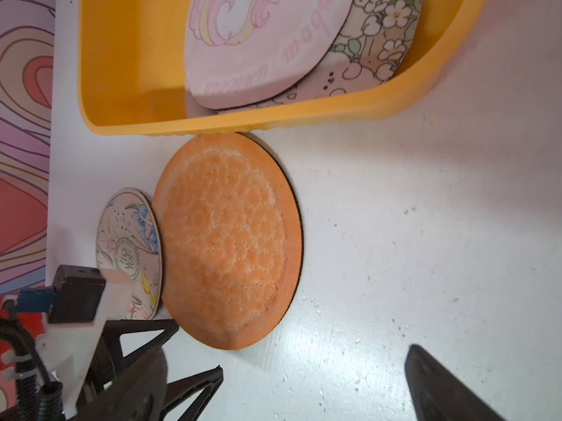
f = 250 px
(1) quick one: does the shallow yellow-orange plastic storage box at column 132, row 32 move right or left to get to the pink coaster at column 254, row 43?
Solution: Right.
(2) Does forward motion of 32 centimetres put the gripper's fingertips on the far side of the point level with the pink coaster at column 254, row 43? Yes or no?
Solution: Yes.
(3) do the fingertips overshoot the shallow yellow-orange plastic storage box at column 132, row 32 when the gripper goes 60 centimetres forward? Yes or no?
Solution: Yes.
